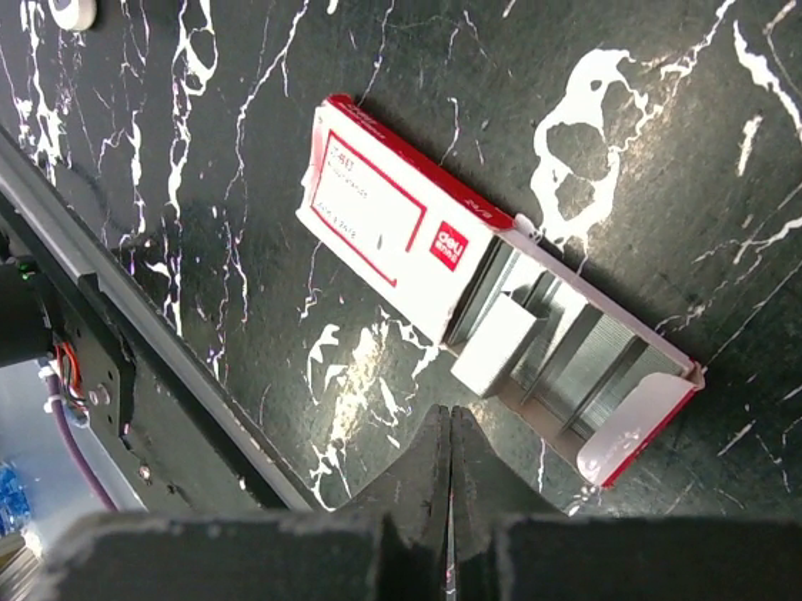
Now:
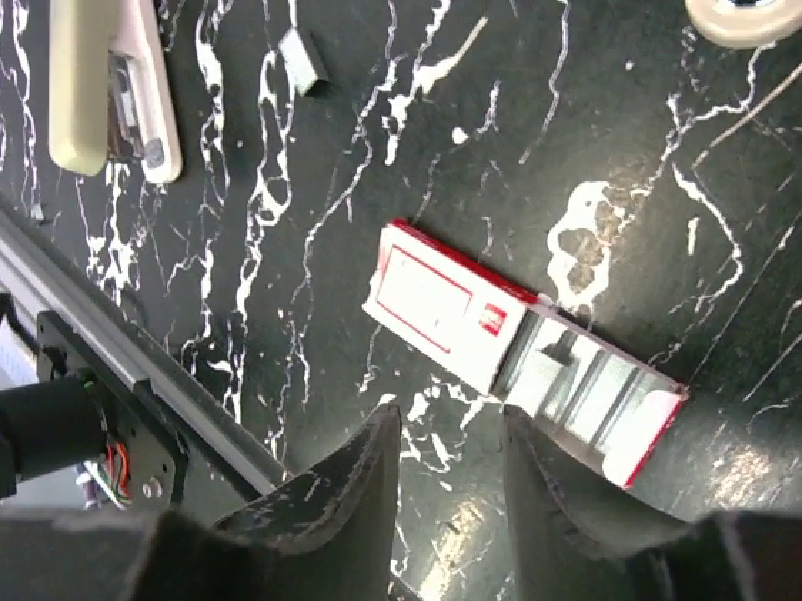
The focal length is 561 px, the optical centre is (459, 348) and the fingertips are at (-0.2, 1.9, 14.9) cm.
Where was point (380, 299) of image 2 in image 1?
[316, 204]
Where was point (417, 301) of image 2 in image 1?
[358, 213]
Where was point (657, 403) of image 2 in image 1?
[658, 388]
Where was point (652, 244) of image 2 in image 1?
[684, 155]
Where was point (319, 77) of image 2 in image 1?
out of view
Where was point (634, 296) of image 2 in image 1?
[647, 231]
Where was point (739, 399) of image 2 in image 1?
[779, 395]
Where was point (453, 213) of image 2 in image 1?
[410, 90]
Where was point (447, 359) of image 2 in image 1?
[392, 292]
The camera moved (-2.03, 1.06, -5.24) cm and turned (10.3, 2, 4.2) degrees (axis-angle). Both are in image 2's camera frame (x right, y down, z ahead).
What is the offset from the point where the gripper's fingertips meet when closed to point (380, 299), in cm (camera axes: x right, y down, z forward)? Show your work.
In image 1: (316, 204)
Lens distortion: small
Without the rotation = (316, 204) rotated by (-10.3, -2, -4.2) degrees = (293, 318)
Shift in x = 293 - 380 = -87 px
Pixels from centre = 293 - 459 = -166 px
Depth = (focal length · move right - pixels from centre · move ahead) / shift = (561 · (-2.03) - (-166) · (-5.24)) / (-87) = (-1138.83 - 869.84) / (-87) = -2008.67 / (-87) = 23.1 cm
Right of the camera = (x - centre x) · depth / focal length = (380 - 459) · 23.1 / 561 = -3.3 cm
Down from the camera = (y - centre y) · depth / focal length = (299 - 348) · 23.1 / 561 = -2.0 cm
Offset = (right, down, depth) - fingertips = (-3.3, -2.0, 23.1) - (-0.2, 1.9, 14.9) = (-3.1, -3.9, 8.2) cm
Would the fingertips close on that exact spot? no
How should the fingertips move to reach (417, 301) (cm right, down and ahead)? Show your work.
In image 1: (358, 213)
Lens distortion: small
Without the rotation = (358, 213) rotated by (-10.3, -2, -4.2) degrees = (335, 324)
Shift in x = 335 - 417 = -82 px
Pixels from centre = 335 - 459 = -124 px
Depth = (focal length · move right - pixels from centre · move ahead) / shift = (561 · (-2.03) - (-124) · (-5.24)) / (-82) = (-1138.83 - 649.76) / (-82) = -1788.59 / (-82) = 21.8 cm
Right of the camera = (x - centre x) · depth / focal length = (417 - 459) · 21.8 / 561 = -1.6 cm
Down from the camera = (y - centre y) · depth / focal length = (301 - 348) · 21.8 / 561 = -1.8 cm
Offset = (right, down, depth) - fingertips = (-1.6, -1.8, 21.8) - (-0.2, 1.9, 14.9) = (-1.4, -3.7, 6.9) cm
Would the fingertips close on that exact spot? no
